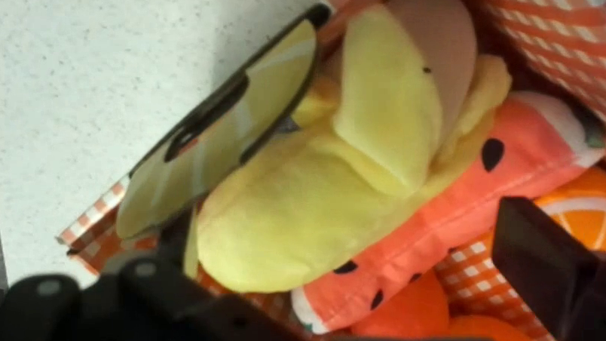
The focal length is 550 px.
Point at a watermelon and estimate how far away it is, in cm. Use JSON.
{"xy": [452, 216], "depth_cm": 20.5}
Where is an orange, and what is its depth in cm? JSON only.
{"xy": [600, 214], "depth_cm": 20.3}
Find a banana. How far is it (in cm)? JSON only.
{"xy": [293, 210], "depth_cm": 17.1}
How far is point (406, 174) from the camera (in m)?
0.156
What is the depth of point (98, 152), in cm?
30.3
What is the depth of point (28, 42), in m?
0.279
